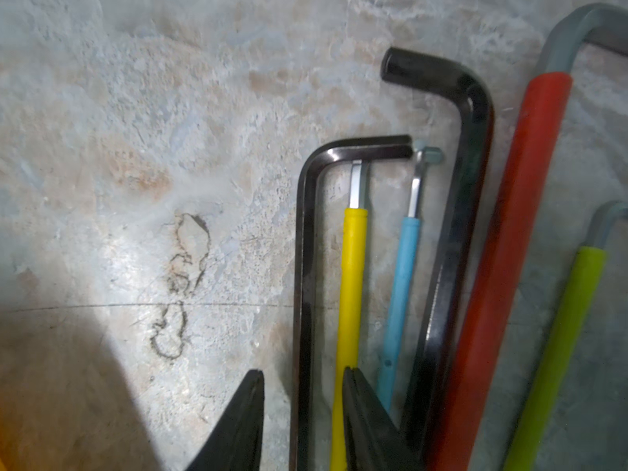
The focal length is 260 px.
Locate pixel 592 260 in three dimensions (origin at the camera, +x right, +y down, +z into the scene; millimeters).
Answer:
(110, 9, 112)

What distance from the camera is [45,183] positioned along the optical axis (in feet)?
0.326

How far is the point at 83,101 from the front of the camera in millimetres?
100

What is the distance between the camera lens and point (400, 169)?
0.364ft

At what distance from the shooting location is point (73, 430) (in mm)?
102

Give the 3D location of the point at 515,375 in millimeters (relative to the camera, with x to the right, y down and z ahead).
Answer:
(84, 55, 117)

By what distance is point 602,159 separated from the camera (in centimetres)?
11.7

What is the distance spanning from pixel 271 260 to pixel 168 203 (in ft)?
0.154

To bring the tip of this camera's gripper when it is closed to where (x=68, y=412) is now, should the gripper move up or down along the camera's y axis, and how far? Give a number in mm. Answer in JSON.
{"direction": "down", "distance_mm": 18}

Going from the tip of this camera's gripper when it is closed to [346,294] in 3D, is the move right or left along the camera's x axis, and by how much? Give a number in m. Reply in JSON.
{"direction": "right", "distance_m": 0.018}

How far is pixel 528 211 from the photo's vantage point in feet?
0.342

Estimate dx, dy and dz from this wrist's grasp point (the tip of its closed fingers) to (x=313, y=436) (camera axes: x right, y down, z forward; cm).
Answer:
(0.5, 2.8, 1.5)

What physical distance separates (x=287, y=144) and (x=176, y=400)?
10.8cm

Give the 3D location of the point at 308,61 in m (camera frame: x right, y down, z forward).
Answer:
(-0.002, -0.066, 0.107)

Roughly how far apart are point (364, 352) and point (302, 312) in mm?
32

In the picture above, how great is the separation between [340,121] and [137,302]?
4.23 inches

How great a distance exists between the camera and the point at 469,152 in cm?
10.4

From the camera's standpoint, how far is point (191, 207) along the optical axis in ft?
0.342

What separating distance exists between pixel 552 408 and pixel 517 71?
0.132m

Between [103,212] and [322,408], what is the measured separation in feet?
0.383

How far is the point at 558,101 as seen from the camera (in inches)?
4.09

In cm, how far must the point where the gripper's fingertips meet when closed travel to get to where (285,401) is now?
2.1
